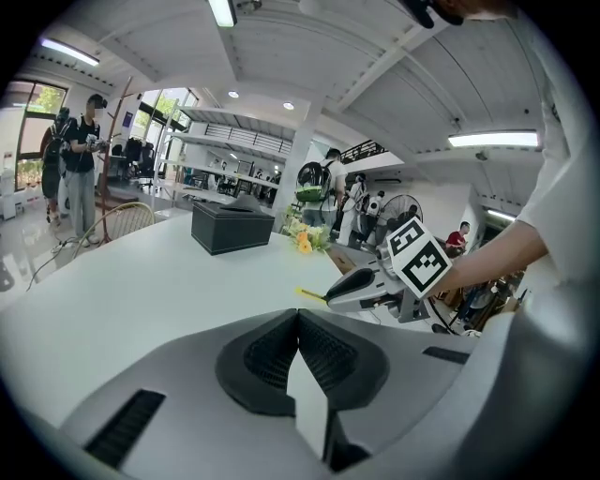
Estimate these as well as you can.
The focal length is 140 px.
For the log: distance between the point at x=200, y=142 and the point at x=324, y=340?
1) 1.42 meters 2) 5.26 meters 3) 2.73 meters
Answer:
3)
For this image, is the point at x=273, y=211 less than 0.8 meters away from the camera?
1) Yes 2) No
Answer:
2)
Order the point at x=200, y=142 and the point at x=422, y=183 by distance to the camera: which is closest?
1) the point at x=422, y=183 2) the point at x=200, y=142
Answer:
2)
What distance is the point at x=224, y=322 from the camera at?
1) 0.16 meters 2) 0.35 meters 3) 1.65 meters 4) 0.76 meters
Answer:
1)
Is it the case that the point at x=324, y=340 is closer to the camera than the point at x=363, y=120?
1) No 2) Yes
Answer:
2)
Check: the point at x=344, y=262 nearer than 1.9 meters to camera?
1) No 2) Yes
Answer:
1)
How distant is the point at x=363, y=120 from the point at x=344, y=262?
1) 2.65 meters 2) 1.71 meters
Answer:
1)
